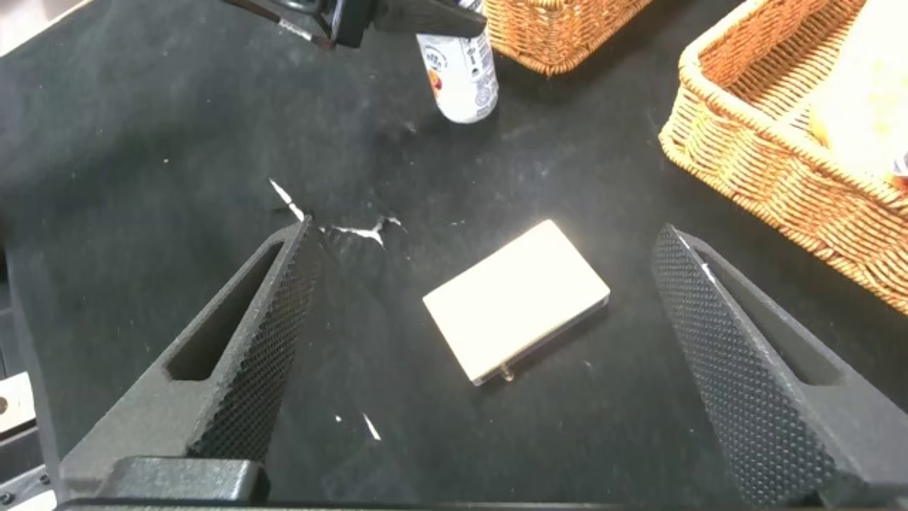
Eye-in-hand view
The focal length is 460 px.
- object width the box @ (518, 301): 0.064 meters.
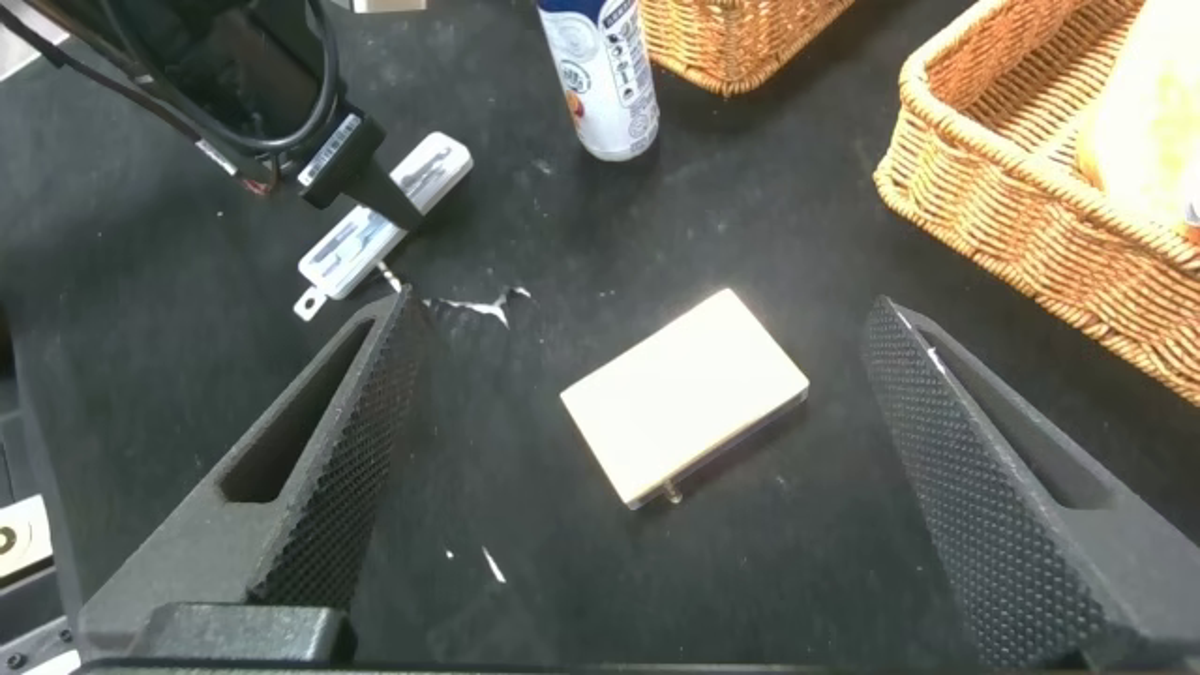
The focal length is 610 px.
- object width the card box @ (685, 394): 0.064 meters.
